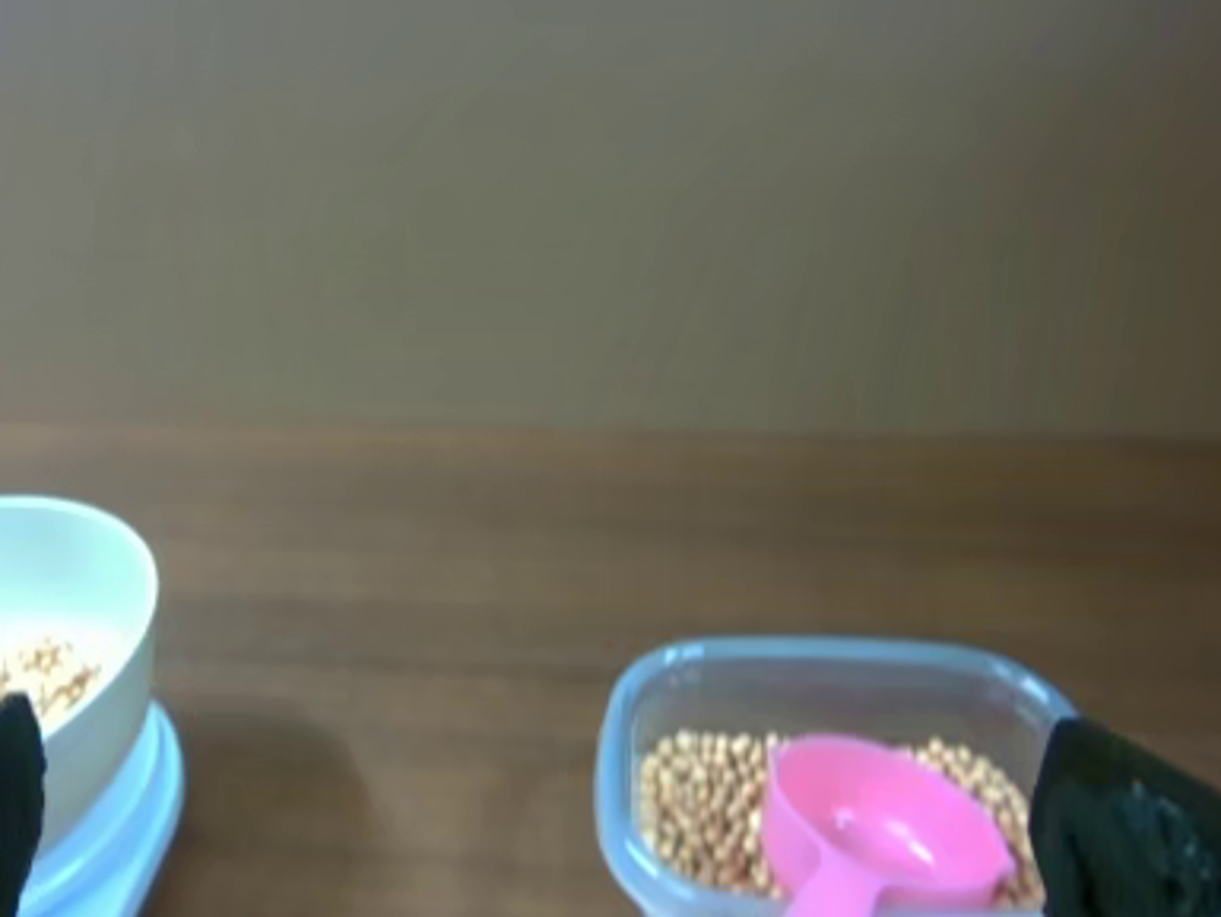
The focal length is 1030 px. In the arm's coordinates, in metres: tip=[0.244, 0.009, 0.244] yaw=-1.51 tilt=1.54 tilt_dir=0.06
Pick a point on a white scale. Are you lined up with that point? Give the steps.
White scale: at (90, 877)
Where the gripper would land if lowered straight down: below the image
Gap right in the image ≈ -0.157 m
Gap up in the image ≈ 0.166 m
Image right, in the arm's axes = (cos(yaw), sin(yaw)) = (cos(-1.51), sin(-1.51)) = (0.061, -0.998)
Image up, in the arm's axes = (-sin(yaw), cos(yaw)) = (0.998, 0.061)
Move = gap right * image right + gap up * image up = -0.157 * (0.061, -0.998) + 0.166 * (0.998, 0.061) = (0.156, 0.167) m
Goal = tip + move = (0.244, 0.009) + (0.156, 0.167) = (0.400, 0.176) m
Distance to move = sqrt(0.156^2 + 0.167^2) = 0.229 m
Lined up (within 0.02 m)? 0.229 >= 0.02, so no
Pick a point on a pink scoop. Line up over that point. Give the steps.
Pink scoop: at (880, 836)
Where the gripper would land if lowered straight down: below the image
Gap right in the image ≈ 0.112 m
Gap up in the image ≈ 0.176 m
Image right, in the arm's axes = (cos(yaw), sin(yaw)) = (cos(-1.51), sin(-1.51)) = (0.061, -0.998)
Image up, in the arm's axes = (-sin(yaw), cos(yaw)) = (0.998, 0.061)
Move = gap right * image right + gap up * image up = 0.112 * (0.061, -0.998) + 0.176 * (0.998, 0.061) = (0.182, -0.101) m
Goal = tip + move = (0.244, 0.009) + (0.182, -0.101) = (0.426, -0.092) m
Distance to move = sqrt(0.182^2 + (-0.101)^2) = 0.208 m
Lined up to begin with (within 0.02 m)? 0.208 >= 0.02, so no
